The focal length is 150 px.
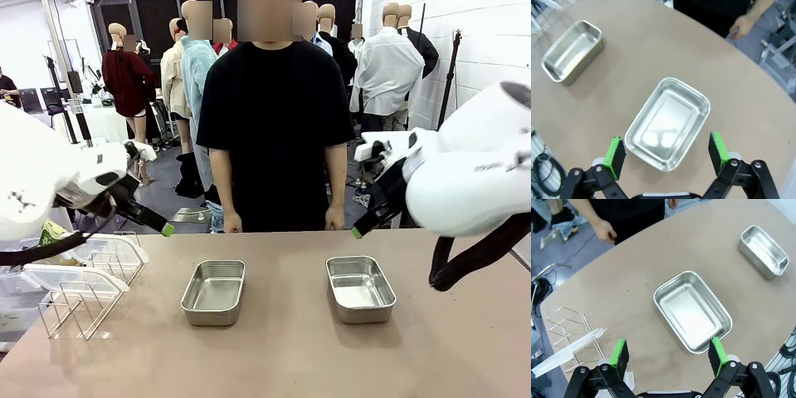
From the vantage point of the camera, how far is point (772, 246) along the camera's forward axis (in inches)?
16.08

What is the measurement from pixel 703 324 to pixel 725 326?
59mm

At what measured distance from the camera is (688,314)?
39.2cm

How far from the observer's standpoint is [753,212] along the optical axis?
1.671 feet

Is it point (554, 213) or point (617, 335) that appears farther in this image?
point (554, 213)

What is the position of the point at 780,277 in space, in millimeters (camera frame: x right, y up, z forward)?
(419, 79, 414)

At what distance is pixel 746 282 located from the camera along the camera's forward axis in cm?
41.2

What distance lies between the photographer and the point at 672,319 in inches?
15.38

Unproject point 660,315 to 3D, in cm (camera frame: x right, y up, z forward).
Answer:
(-0.8, -4.2, 39.5)

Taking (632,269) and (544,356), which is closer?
(632,269)

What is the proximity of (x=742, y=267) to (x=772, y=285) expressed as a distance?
0.405 feet

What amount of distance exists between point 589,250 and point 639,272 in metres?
1.449

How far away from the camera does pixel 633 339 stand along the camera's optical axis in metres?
0.380

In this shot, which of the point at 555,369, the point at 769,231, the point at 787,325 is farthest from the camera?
the point at 555,369

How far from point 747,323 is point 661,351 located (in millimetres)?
251

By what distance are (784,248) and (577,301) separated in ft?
2.652

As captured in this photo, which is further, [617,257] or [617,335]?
[617,257]

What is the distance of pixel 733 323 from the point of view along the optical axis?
379 millimetres

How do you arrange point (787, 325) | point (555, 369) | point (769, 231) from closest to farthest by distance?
point (787, 325), point (769, 231), point (555, 369)

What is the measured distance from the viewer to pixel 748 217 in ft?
1.632

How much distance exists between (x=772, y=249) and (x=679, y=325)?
0.430m

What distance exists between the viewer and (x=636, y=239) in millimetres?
474

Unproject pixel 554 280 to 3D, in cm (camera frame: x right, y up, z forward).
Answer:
(-131.9, 22.7, 147.1)
